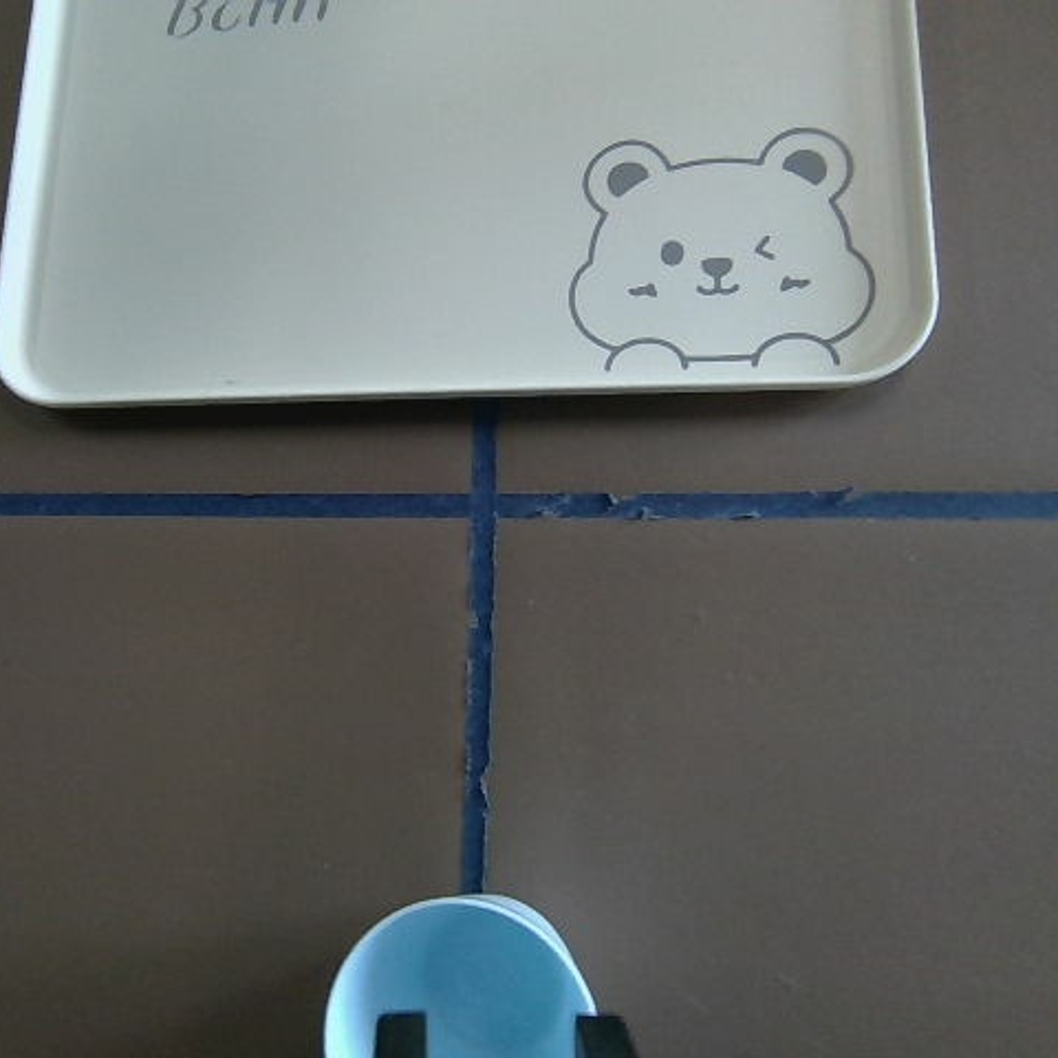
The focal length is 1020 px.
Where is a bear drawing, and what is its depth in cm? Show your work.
Location: (724, 258)
Edge pixels: (590, 252), (855, 247)
Size in pixels = sqrt((855 - 590)^2 + (252 - 247)^2) = 265 px
Real size: about 9.9 cm
Depth = focal length * real size / size in pixels = 1020 * 9.9 / 265 = 38.1 cm
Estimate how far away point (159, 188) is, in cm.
45.2
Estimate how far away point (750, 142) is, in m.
0.403
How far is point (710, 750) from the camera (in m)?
0.362
